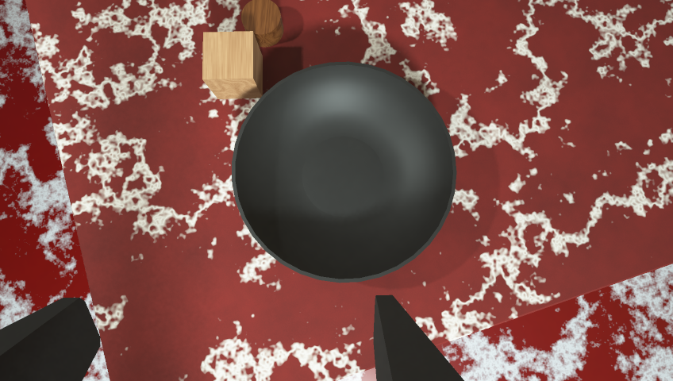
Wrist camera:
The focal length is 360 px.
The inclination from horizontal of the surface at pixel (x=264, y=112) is 60°.
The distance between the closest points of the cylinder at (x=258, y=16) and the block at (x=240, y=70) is 1.0 cm.
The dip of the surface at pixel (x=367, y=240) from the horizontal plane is 33°.
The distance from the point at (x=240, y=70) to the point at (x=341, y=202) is 14.9 cm.
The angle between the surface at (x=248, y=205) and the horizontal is 61°.
